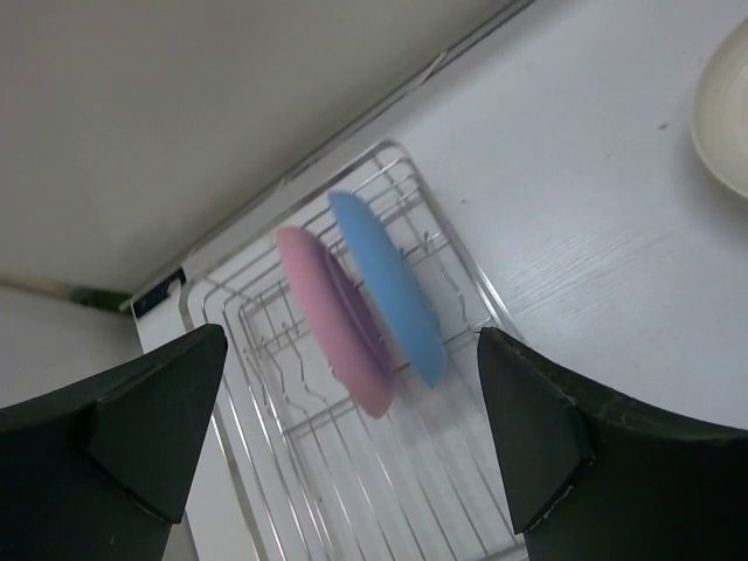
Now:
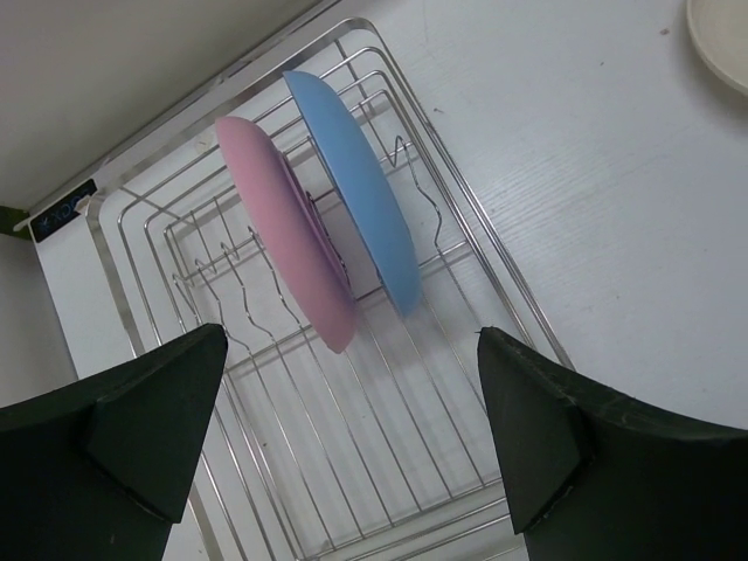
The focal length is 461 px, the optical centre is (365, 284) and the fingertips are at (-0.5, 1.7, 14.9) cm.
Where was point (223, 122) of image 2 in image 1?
[280, 229]
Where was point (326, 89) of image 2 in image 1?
[356, 201]
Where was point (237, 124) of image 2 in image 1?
[289, 231]
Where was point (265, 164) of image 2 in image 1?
[311, 259]
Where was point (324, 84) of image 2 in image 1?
[354, 198]
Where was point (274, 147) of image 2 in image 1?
[320, 244]
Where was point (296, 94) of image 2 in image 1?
[332, 206]
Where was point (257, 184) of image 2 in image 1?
[303, 275]
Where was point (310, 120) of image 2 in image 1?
[342, 226]
